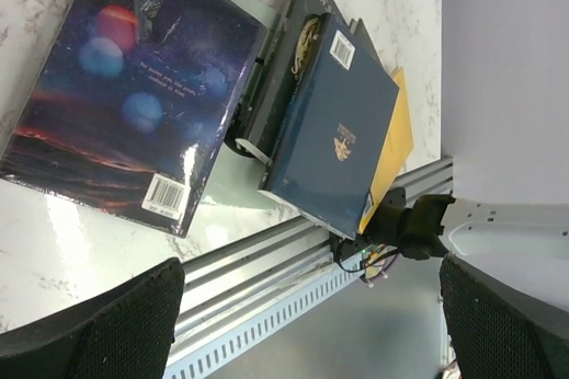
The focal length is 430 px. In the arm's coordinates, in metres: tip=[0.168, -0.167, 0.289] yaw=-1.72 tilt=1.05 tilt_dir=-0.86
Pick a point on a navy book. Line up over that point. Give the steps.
Navy book: pixel (121, 130)
Where the gripper would land: (43, 196)
Error right in the picture ≈ 0.050 m
Error up in the picture ≈ 0.050 m
Picture right, in the arm's axes = (cos(yaw), sin(yaw)) = (cos(-1.72), sin(-1.72)) = (-0.149, -0.989)
Picture up, in the arm's axes = (-sin(yaw), cos(yaw)) = (0.989, -0.149)
Move = error right · picture right + error up · picture up = 0.050 · (-0.149, -0.989) + 0.050 · (0.989, -0.149) = (0.042, -0.057) m
Target = tip + move = (0.168, -0.167) + (0.042, -0.057) = (0.210, -0.224) m
Length of the move = √(0.042² + (-0.057)²) = 0.071 m
Lined up before moving (within 0.02 m)? 0.071 ≥ 0.02, so no
